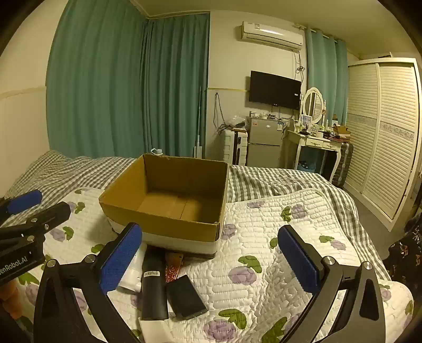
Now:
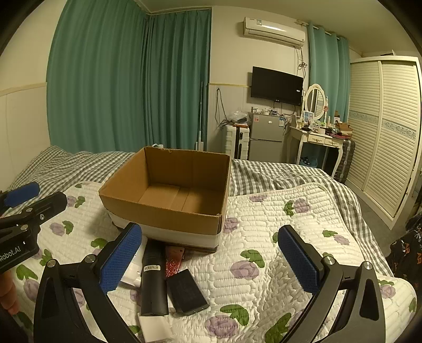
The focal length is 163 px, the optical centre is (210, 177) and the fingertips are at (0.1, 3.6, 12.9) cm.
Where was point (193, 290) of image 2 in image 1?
[192, 295]
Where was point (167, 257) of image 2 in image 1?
[167, 263]
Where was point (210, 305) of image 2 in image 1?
[209, 310]
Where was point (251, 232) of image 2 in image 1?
[248, 238]
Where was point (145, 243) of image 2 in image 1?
[145, 249]
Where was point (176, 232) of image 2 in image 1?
[175, 239]
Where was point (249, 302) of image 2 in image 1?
[247, 307]
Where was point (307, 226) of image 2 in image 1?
[304, 232]
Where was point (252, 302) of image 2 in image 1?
[249, 307]
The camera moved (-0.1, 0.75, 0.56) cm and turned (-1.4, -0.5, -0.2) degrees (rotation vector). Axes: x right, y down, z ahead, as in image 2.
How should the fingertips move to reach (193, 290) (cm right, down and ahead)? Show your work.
In image 1: (192, 295)
Lens distortion: too large to triangulate
Depth ~ 18.3 cm
Right of the camera ~ -2.3 cm
Down from the camera ~ 15.5 cm
From the fingertips = (right, down, depth) - fingertips = (-2.3, 15.5, 18.3) - (0.1, 3.6, 12.9) = (-2.4, 11.9, 5.4) cm
Would the fingertips close on that exact spot? no
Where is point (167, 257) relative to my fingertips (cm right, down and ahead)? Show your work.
In image 1: (167, 263)
Lens distortion: too large to triangulate
Depth ~ 25.5 cm
Right of the camera ~ -7.5 cm
Down from the camera ~ 14.2 cm
From the fingertips = (right, down, depth) - fingertips = (-7.5, 14.2, 25.5) - (0.1, 3.6, 12.9) = (-7.6, 10.6, 12.6) cm
Would the fingertips close on that exact spot? no
